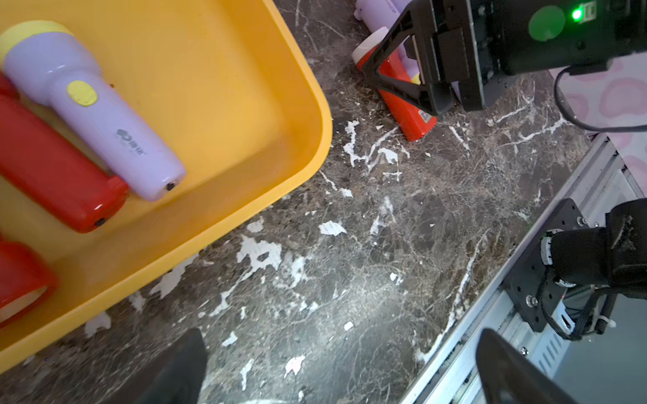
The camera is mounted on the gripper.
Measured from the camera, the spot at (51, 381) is 19.1 cm away.
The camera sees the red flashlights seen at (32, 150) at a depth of 17.6 cm.
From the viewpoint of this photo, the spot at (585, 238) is 31.4 cm away.
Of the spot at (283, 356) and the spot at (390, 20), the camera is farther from the spot at (390, 20).
